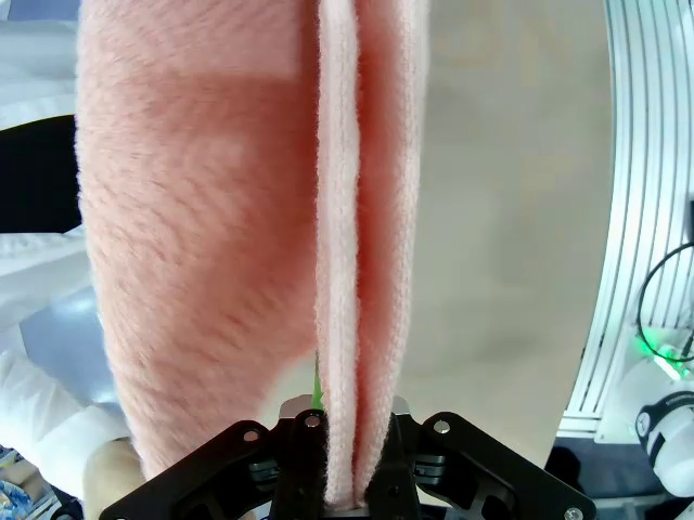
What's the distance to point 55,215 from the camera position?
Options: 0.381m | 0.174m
0.381m
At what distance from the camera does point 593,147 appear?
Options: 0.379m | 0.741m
0.379m
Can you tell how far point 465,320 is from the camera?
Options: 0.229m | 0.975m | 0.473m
0.473m
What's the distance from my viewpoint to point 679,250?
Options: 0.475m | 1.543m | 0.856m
0.475m
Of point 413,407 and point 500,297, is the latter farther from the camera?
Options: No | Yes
No
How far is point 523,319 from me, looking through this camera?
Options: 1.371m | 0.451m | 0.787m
0.451m
